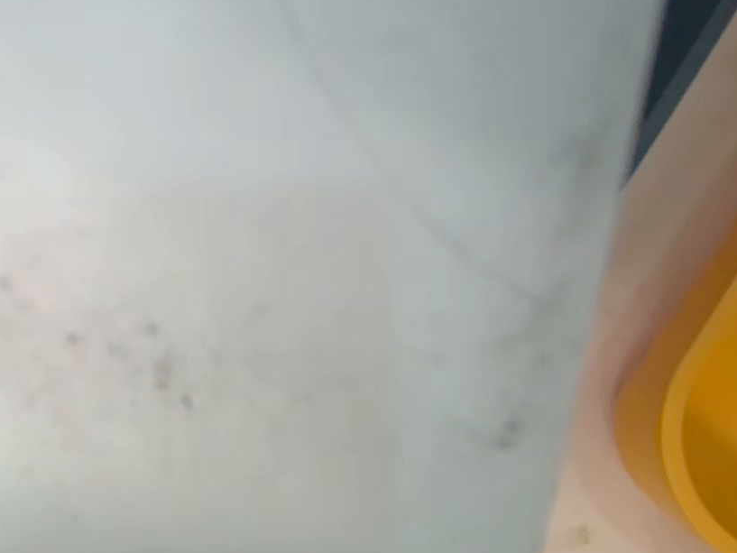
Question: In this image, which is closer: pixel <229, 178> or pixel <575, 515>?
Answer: Pixel <229, 178> is nearer the lens.

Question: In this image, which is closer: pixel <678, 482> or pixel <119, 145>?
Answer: Pixel <119, 145> is nearer the lens.

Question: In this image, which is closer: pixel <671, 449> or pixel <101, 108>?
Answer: Pixel <101, 108> is nearer the lens.

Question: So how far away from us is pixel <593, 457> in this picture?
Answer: Close to 339 millimeters.

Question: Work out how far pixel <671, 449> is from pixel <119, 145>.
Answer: Around 275 millimeters, point to point.

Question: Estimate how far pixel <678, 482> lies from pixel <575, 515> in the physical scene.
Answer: The distance is about 74 millimeters.

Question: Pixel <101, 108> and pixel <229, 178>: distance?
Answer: Somewhere around 11 millimeters.

